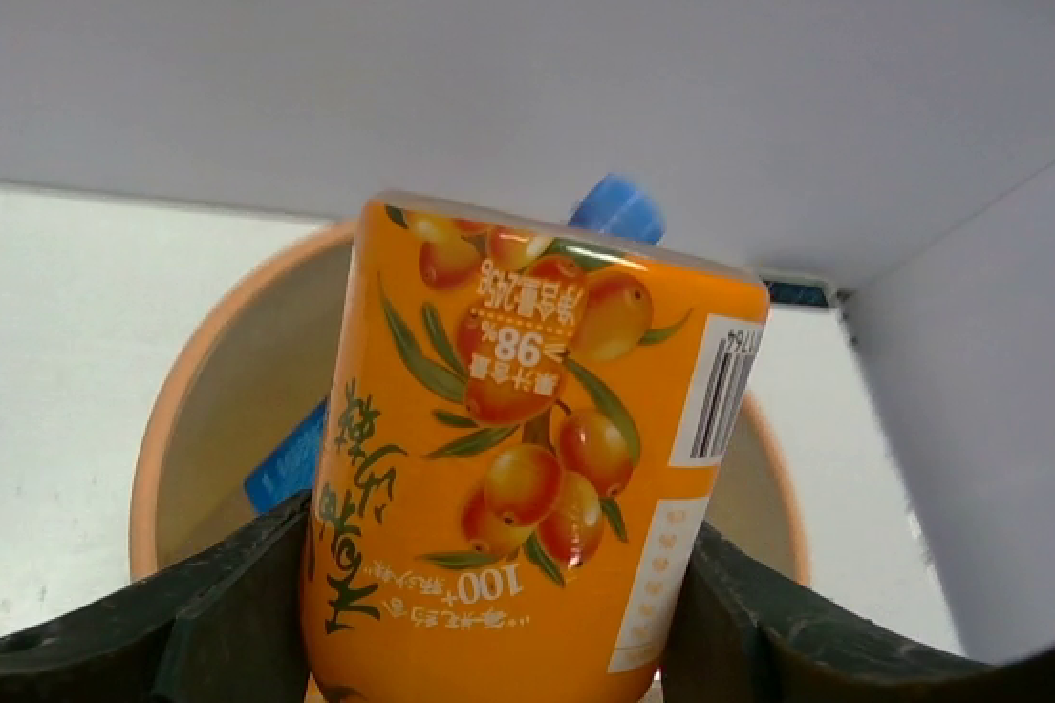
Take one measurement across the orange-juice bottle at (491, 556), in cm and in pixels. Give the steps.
Actual size ≈ 5.3 cm
Edge pixels: (313, 520), (675, 594)
Size in pixels = sqrt((675 - 313)^2 + (594 - 520)^2) = 369 px
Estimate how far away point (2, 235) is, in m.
0.46
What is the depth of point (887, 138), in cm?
57.9
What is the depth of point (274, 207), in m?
0.53
